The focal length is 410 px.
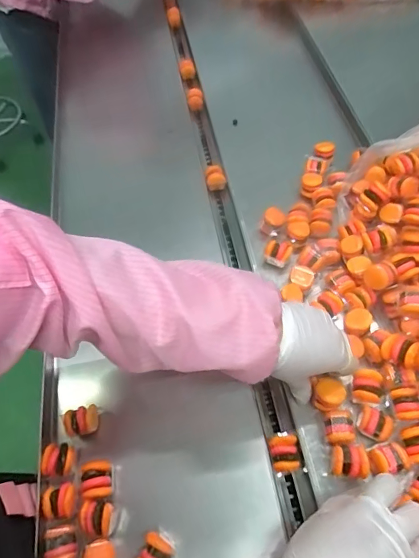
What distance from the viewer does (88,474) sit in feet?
1.336

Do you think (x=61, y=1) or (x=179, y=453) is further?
(x=61, y=1)

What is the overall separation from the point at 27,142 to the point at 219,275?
1.643 meters

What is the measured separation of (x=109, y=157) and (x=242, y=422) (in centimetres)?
114.1

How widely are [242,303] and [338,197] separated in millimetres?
305

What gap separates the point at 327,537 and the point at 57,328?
0.266 m

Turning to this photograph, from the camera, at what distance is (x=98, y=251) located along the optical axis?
13.90 inches

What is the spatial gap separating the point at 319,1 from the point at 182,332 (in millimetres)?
801

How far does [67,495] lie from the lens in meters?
0.399

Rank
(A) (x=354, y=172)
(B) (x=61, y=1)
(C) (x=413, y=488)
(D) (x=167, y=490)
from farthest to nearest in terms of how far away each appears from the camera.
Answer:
1. (B) (x=61, y=1)
2. (A) (x=354, y=172)
3. (D) (x=167, y=490)
4. (C) (x=413, y=488)

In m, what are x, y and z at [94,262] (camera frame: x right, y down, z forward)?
(-0.096, -0.014, 0.345)

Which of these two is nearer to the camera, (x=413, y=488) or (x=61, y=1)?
(x=413, y=488)

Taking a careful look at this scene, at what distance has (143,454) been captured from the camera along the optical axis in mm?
445

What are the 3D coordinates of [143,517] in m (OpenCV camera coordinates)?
(-0.067, 0.240, 0.421)

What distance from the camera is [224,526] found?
1.336 ft

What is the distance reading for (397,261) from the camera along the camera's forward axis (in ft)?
1.582

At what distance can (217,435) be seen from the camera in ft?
1.466

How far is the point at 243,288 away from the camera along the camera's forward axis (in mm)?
362

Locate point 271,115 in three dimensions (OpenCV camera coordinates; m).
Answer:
(0.178, -0.472, 1.190)

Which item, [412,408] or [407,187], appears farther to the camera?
[407,187]

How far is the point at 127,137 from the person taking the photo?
132.3 centimetres

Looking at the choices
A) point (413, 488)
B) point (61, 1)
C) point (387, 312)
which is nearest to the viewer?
point (413, 488)
